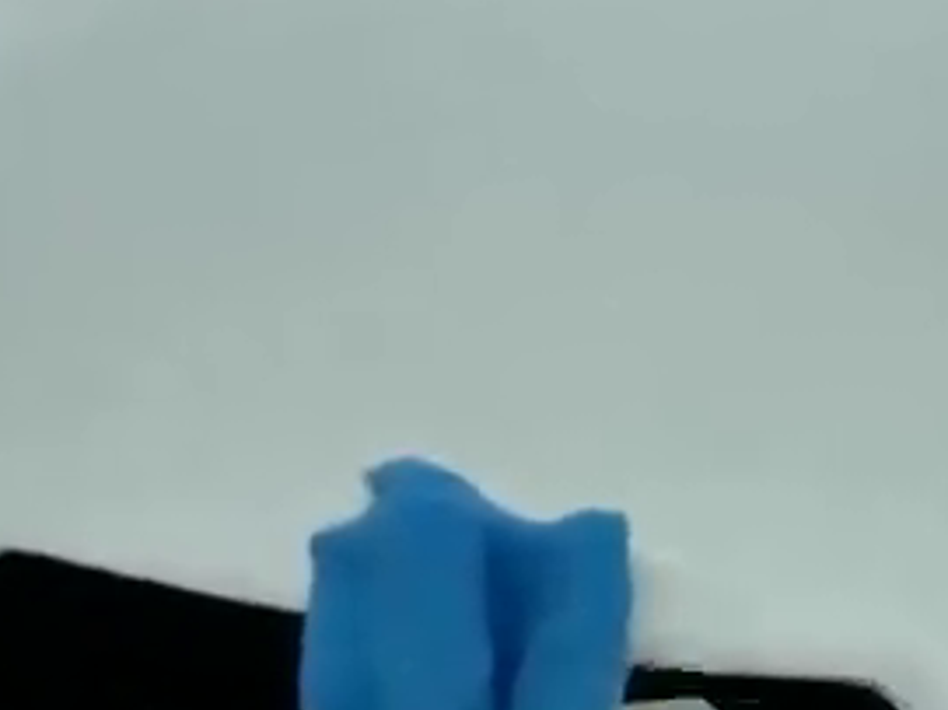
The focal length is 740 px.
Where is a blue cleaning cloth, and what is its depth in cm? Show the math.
Position in the image: (463, 620)
Edge pixels: (311, 614), (623, 651)
Apparent size = √((623 - 311)² + (651 - 614)²) = 314 px
Physical size ≈ 5.1 cm
Depth = focal length × physical size / apparent size = 740 × 5.1 / 314 = 12.0 cm
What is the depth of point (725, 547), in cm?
13.8
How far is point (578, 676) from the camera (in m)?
0.106
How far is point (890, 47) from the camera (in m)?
0.176
